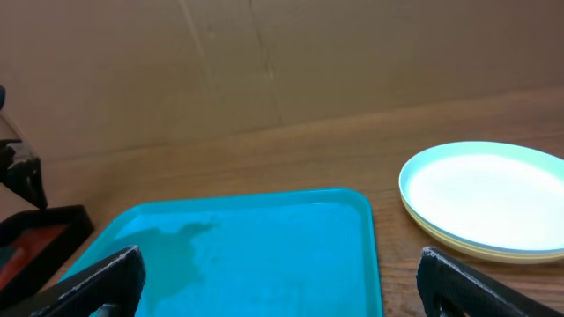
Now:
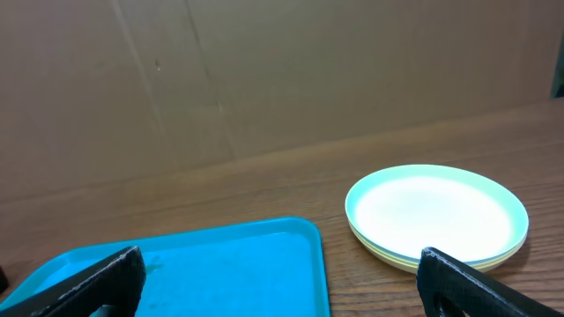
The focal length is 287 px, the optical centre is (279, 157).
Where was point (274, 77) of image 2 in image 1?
[328, 43]
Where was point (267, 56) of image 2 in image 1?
[321, 20]
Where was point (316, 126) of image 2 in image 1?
[369, 94]
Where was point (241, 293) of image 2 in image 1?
[293, 257]
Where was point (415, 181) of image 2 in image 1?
[476, 160]
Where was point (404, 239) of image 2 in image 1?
[459, 220]
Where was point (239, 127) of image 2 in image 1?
[289, 94]
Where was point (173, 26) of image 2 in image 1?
out of view
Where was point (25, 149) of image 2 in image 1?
[95, 110]
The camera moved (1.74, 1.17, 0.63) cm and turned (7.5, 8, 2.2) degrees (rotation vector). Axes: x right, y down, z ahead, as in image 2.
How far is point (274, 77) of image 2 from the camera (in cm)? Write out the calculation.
Match in image 1: (328, 43)
Lens distortion: small
With the camera's turn undone = (328, 43) rotated by (-7.5, -8, -2.2) degrees = (283, 85)
Disparity in x = 283 - 274 = 9 px, too small to triangulate
Estimated depth ≈ 57.7 cm
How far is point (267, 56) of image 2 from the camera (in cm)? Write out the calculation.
Match in image 1: (321, 20)
Lens distortion: small
With the camera's turn undone = (321, 20) rotated by (-7.5, -8, -2.2) degrees = (275, 64)
Disparity in x = 275 - 267 = 8 px, too small to triangulate
Estimated depth ≈ 56.1 cm
